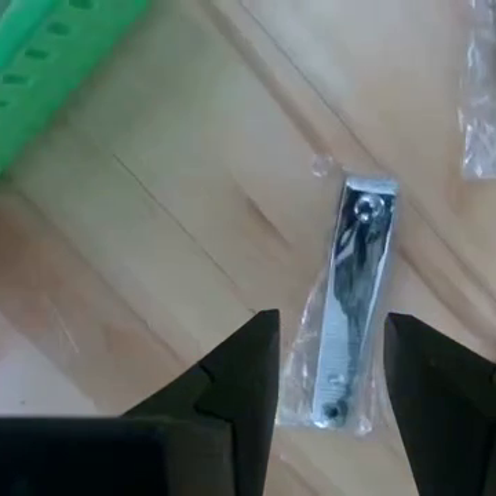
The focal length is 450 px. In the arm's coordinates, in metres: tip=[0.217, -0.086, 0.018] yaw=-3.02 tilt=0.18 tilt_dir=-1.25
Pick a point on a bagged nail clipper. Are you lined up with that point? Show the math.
Bagged nail clipper: at (347, 298)
Going straight down, the gripper lands at: (326, 294)
Gap right in the image ≈ 0.006 m
Gap up in the image ≈ -0.001 m
Image right, in the arm's axes = (cos(yaw), sin(yaw)) = (cos(-3.02), sin(-3.02)) = (-0.993, -0.121)
Image up, in the arm's axes = (-sin(yaw), cos(yaw)) = (0.121, -0.993)
Move = gap right · image right + gap up · image up = 0.006 · (-0.993, -0.121) + (-0.001) · (0.121, -0.993) = (-0.006, 0.000) m
Goal = tip + move = (0.217, -0.086) + (-0.006, 0.000) = (0.211, -0.086) m
Length of the move = √((-0.006)² + 0.000²) = 0.006 m
Lined up (within 0.02 m)? 0.006 < 0.02, so yes
